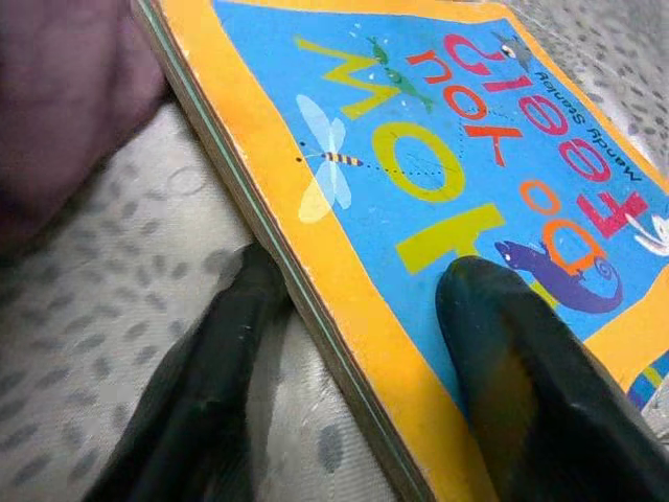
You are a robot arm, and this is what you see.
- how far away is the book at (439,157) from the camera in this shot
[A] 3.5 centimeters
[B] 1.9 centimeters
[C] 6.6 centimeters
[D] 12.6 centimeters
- [D] 12.6 centimeters
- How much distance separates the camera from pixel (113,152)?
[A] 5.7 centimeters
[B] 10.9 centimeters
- [B] 10.9 centimeters
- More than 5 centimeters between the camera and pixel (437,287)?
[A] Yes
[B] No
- [A] Yes
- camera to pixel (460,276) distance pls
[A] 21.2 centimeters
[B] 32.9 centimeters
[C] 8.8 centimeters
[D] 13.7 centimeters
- [C] 8.8 centimeters
